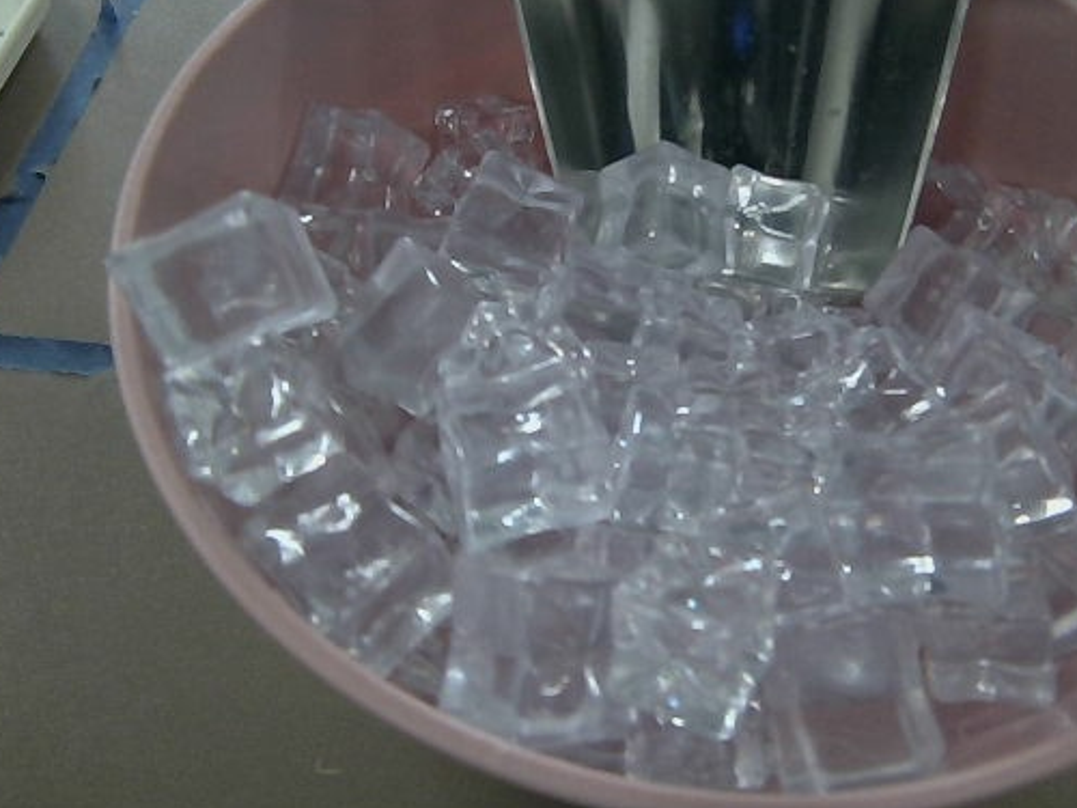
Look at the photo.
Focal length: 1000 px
**Would rotating the camera to the left push the ice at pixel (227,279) further from the centre of view?**
No.

**Which image half, left or right, should the arm drop a lid in so it shares a side with the ice?**
Left.

